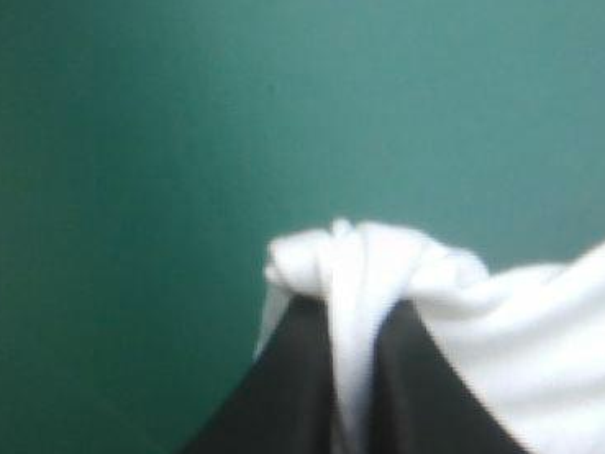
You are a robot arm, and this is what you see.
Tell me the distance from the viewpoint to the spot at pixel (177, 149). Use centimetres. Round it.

26 centimeters from the camera.

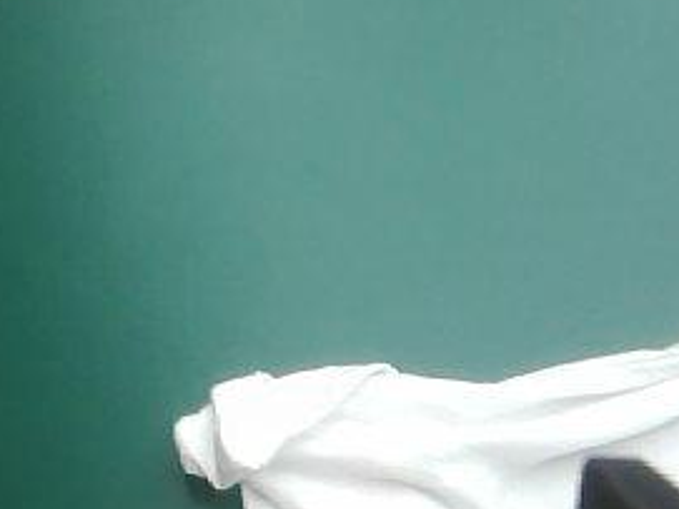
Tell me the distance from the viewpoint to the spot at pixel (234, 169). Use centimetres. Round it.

56 centimeters from the camera.

